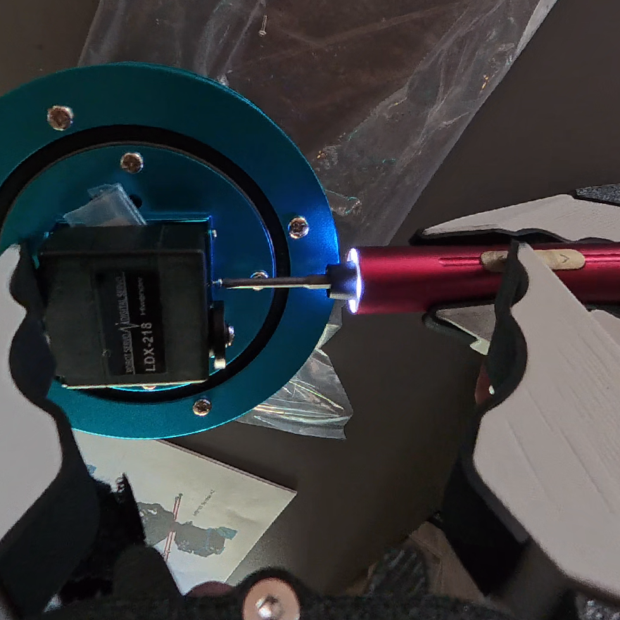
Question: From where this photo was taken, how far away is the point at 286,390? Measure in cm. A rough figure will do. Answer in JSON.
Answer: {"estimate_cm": 27}

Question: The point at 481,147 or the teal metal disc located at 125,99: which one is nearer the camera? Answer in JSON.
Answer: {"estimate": "teal metal disc located at 125,99"}

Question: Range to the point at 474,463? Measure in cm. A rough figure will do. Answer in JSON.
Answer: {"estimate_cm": 7}

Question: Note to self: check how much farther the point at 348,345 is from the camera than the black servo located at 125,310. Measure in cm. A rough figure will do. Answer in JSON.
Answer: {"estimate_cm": 14}

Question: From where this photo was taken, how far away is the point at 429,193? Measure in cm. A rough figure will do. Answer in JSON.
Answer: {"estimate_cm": 23}

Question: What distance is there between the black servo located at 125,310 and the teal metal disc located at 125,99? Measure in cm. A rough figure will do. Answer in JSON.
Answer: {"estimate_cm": 5}

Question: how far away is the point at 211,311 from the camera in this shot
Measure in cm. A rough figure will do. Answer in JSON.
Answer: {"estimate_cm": 13}

